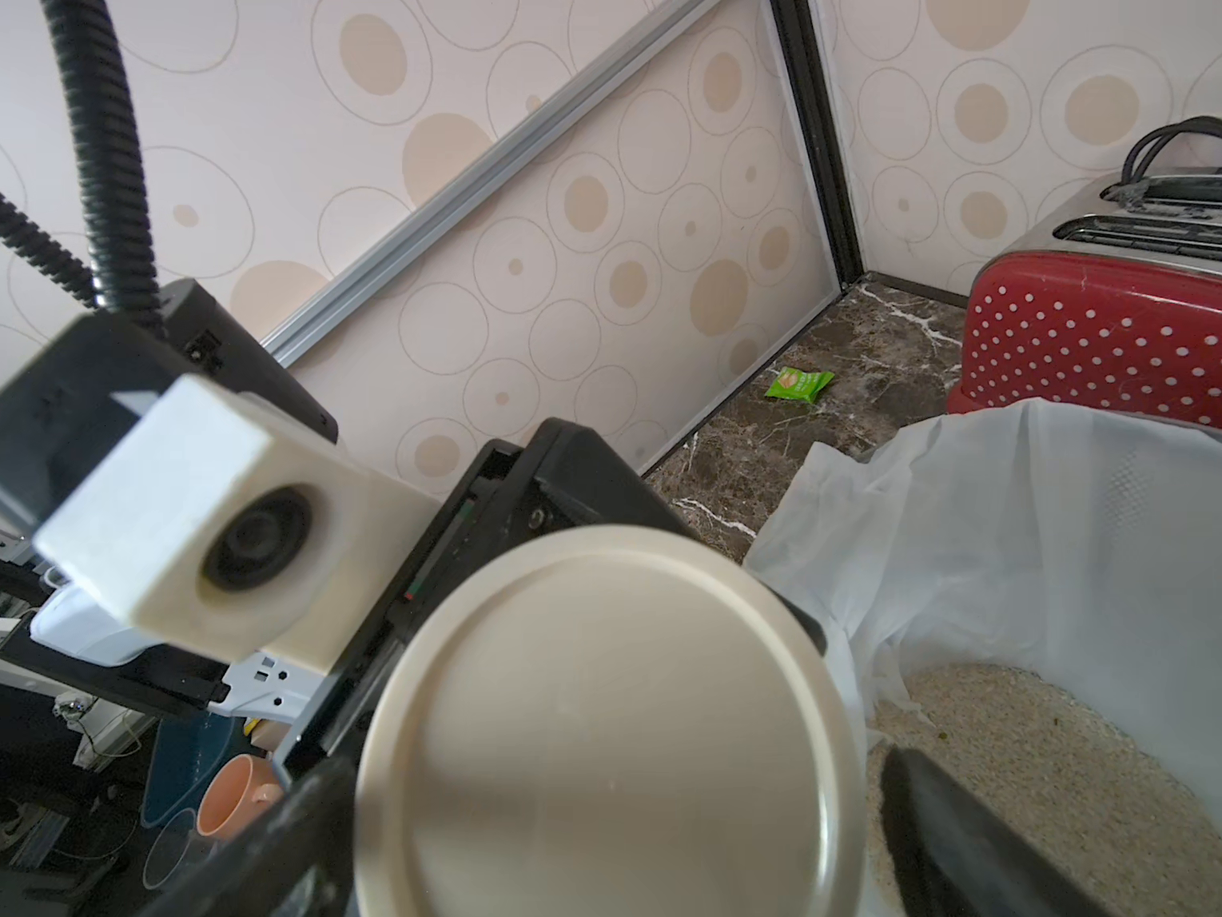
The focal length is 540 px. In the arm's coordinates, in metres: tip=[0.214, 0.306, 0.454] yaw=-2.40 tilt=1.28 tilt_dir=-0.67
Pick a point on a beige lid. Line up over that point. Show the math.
Beige lid: at (611, 797)
Spot straight below the gripper: (625, 783)
Offset right in the image ≈ 0.000 m
Offset up in the image ≈ -0.003 m
Image right, in the arm's axes = (cos(yaw), sin(yaw)) = (cos(-2.40), sin(-2.40)) = (-0.737, -0.675)
Image up, in the arm's axes = (-sin(yaw), cos(yaw)) = (0.675, -0.737)
Move = offset right × image right + offset up × image up = 0.000 × (-0.737, -0.675) + (-0.003) × (0.675, -0.737) = (-0.002, 0.002) m
Target = tip + move = (0.214, 0.306) + (-0.002, 0.002) = (0.212, 0.308) m
Length of the move = √((-0.002)² + 0.002²) = 0.003 m
Lined up before the move (within 0.02 m)? 0.003 < 0.02, so yes
